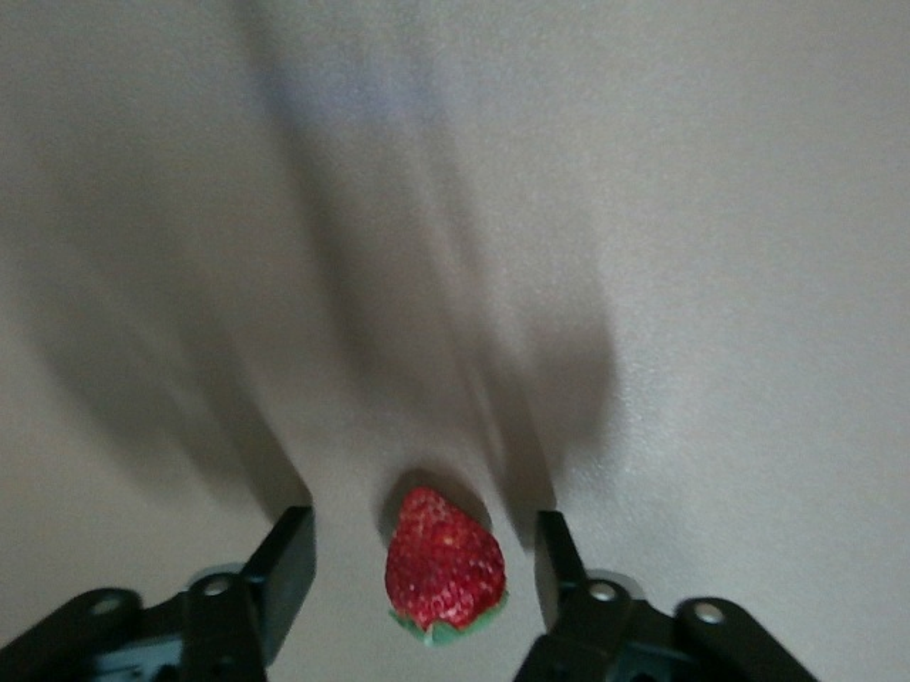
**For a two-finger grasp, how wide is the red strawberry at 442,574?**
0.031 m

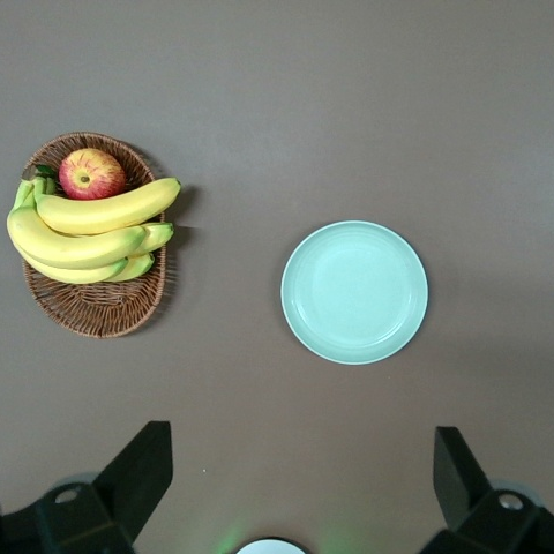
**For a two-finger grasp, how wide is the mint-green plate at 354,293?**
0.200 m

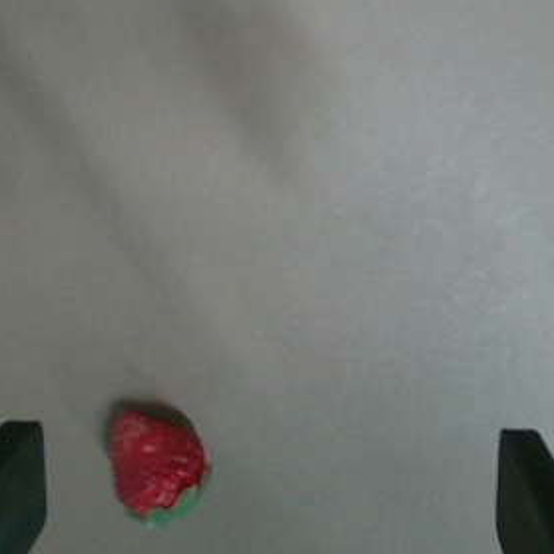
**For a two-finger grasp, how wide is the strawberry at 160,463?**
0.031 m

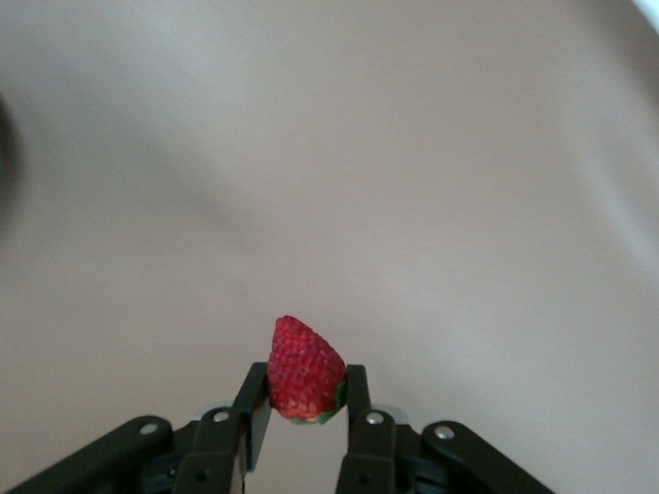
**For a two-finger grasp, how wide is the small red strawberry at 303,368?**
0.030 m

